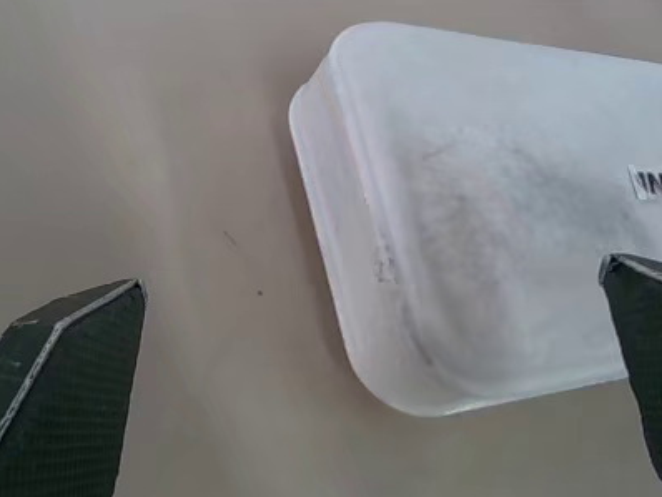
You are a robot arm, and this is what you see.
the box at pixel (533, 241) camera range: 14.0 cm
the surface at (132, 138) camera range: 15.3 cm
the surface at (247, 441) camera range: 12.8 cm
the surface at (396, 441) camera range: 13.9 cm
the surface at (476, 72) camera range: 15.9 cm
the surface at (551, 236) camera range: 14.3 cm
